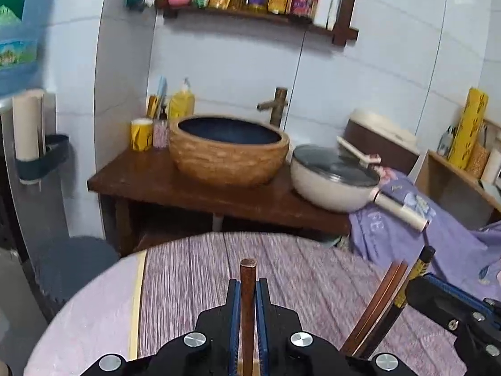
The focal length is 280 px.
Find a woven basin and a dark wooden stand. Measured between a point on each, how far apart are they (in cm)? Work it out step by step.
Woven basin: pixel (213, 149), depth ~ 70.0 cm
Dark wooden stand: pixel (136, 179), depth ~ 77.2 cm
Offset in the image plane ~ 25.4 cm
Depth offset = 77.2 - 70.0 = 7.2 cm
Total distance = sqrt(offset in the image plane**2 + depth offset**2) = sqrt(25.4**2 + 7.2**2) = 26.4 cm
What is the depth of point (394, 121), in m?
1.03
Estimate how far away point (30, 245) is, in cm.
66.8
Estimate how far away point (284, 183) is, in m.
0.90
